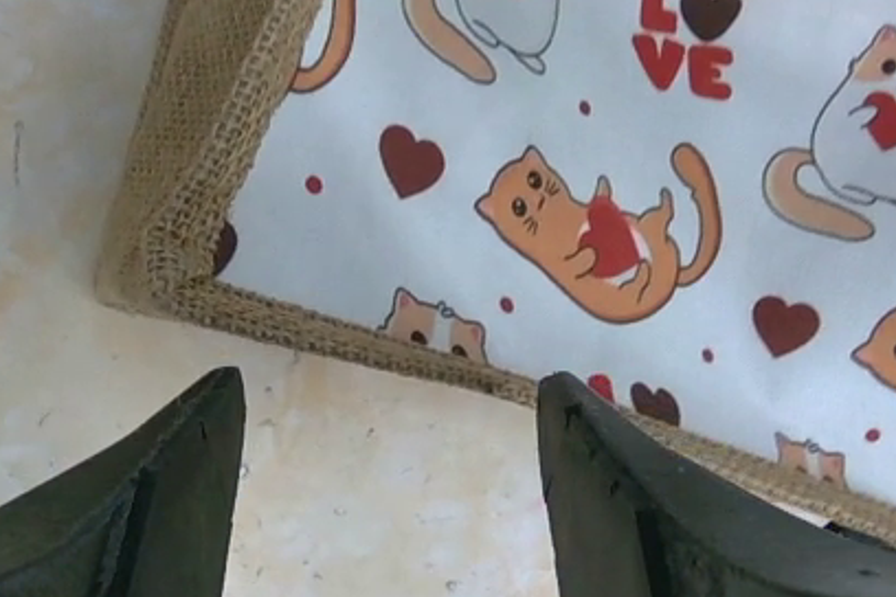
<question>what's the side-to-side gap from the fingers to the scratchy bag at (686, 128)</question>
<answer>Right by 7.0 centimetres.</answer>
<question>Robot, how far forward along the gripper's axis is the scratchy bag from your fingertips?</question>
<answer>Approximately 7.9 centimetres.</answer>
